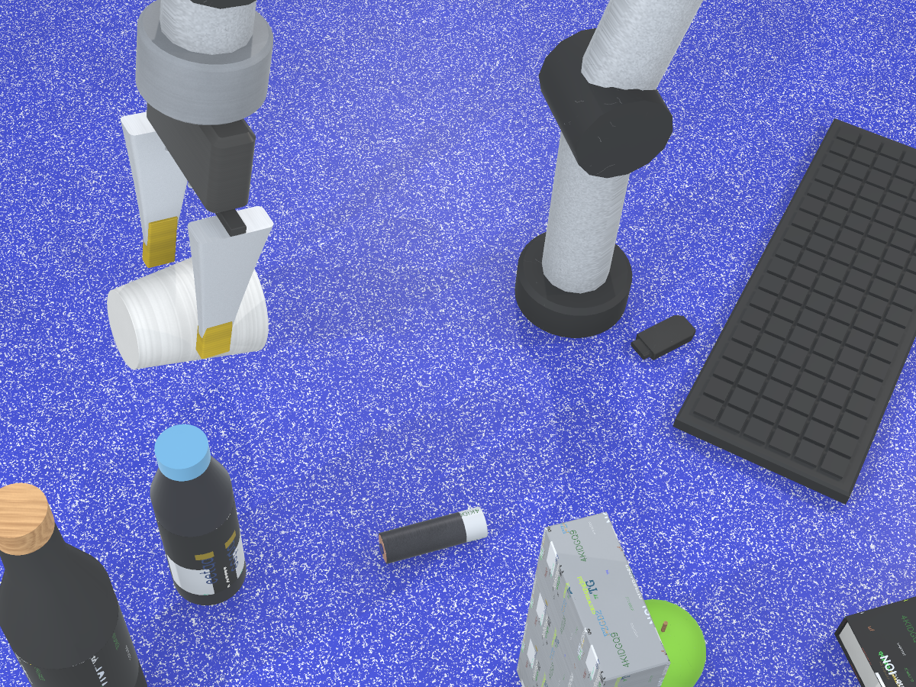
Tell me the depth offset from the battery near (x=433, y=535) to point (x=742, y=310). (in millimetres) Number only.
135
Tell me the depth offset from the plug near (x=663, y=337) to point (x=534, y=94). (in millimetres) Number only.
168
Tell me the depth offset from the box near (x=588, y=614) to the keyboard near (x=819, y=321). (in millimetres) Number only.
337
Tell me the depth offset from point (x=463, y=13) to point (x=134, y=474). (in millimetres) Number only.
-311
